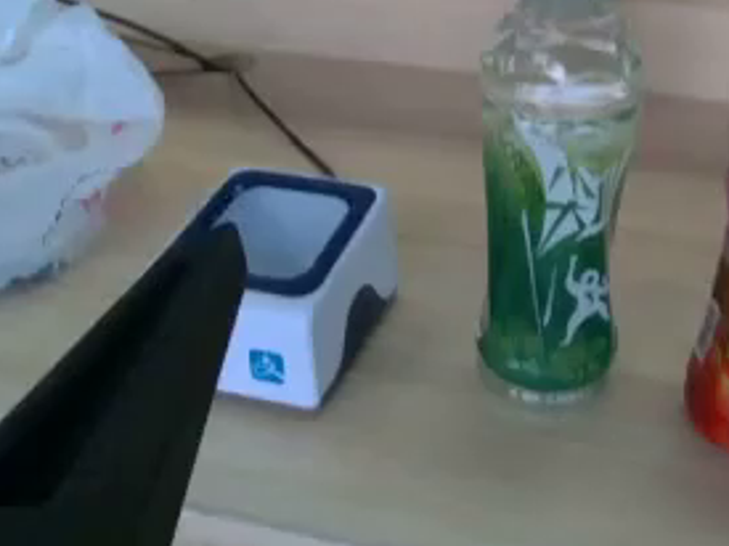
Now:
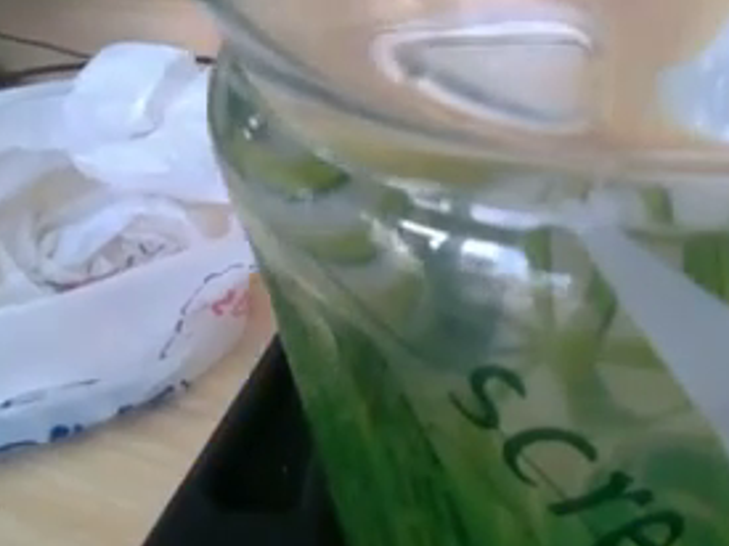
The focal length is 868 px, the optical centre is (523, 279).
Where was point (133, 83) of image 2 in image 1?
[2, 17]
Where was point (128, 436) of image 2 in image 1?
[22, 301]
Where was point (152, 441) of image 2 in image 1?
[45, 304]
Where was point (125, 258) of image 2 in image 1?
out of view
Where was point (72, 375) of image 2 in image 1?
out of view
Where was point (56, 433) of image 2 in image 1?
out of view
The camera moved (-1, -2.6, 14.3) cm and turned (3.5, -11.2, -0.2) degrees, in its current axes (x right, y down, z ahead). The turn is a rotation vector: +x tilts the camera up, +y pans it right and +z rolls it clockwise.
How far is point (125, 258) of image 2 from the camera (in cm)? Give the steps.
In image 1: out of view, so can't triangulate
Estimated depth: about 50.6 cm
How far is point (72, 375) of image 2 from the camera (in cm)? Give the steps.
In image 1: out of view, so can't triangulate
Estimated depth: about 36.9 cm
